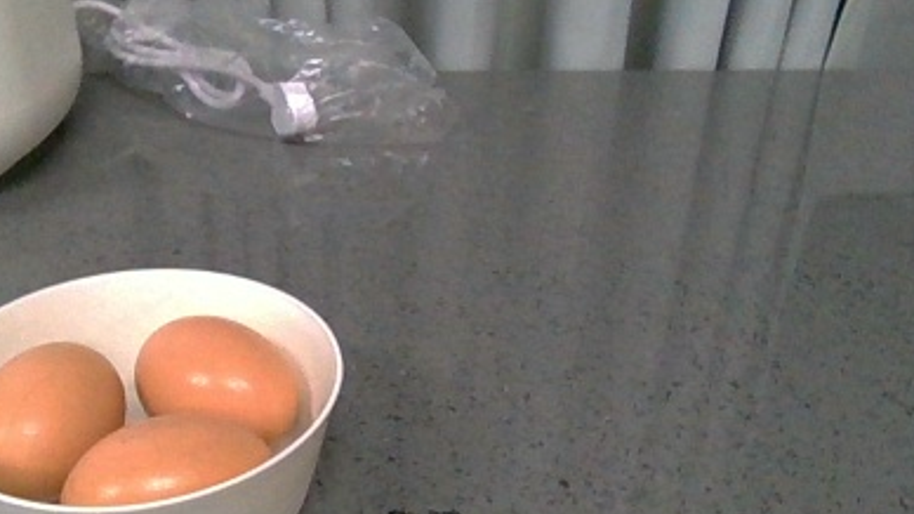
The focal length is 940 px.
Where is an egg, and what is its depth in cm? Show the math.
Position in the image: (173, 456)
Edges: (69, 475), (257, 438)
Apparent span = sqrt((257 - 69)**2 + (475 - 438)**2) = 192 px
Physical span ~ 4.9 cm
Depth = focal length * physical span / apparent span = 940 * 4.9 / 192 = 24.0 cm
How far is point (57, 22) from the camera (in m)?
0.505
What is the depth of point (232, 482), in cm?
22.4
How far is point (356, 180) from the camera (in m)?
0.509
